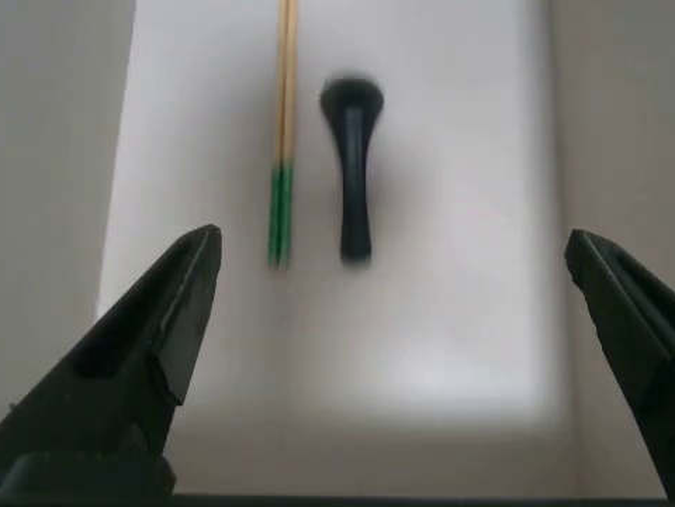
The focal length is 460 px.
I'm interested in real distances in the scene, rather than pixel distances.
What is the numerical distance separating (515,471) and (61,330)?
306 mm

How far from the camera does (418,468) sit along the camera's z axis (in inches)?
11.92

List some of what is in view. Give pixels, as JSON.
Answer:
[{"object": "chopsticks", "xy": [281, 142]}]

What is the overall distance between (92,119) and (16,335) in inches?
5.64

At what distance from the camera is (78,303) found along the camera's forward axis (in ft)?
0.997

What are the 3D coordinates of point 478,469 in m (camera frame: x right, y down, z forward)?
(0.095, 0.145, 0.301)

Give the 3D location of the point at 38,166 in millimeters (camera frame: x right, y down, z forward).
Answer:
(-167, -48, 263)

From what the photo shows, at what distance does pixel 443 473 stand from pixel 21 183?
0.306 m

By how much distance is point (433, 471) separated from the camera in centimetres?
30.2

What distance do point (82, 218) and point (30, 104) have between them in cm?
7.7

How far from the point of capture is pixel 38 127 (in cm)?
26.1

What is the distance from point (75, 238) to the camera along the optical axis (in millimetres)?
299

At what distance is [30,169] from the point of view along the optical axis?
0.257m

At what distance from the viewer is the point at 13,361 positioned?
25.1cm

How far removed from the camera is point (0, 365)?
24.3 centimetres
